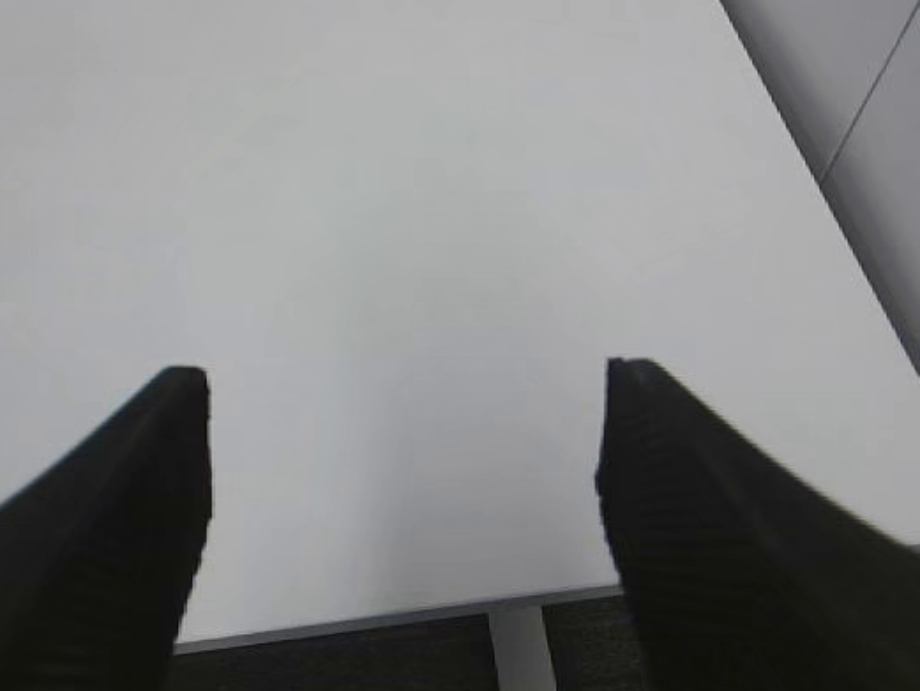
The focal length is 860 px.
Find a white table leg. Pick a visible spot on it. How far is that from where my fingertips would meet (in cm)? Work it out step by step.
Where the fingertips would meet: pixel (408, 424), depth: about 12.1 cm
White table leg: pixel (520, 654), depth: about 95.9 cm
Forward = object depth - fingertip depth = 95.9 - 12.1 = 83.8 cm
Right of the fingertips: about 11.4 cm
Down from the fingertips: about 42.8 cm
Distance = sqrt(forward^2 + right^2 + down^2) = sqrt(83.8^2 + 11.4^2 + 42.8^2) = 94.8 cm
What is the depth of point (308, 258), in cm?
41.5
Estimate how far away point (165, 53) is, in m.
0.50
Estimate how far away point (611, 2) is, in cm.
52.2
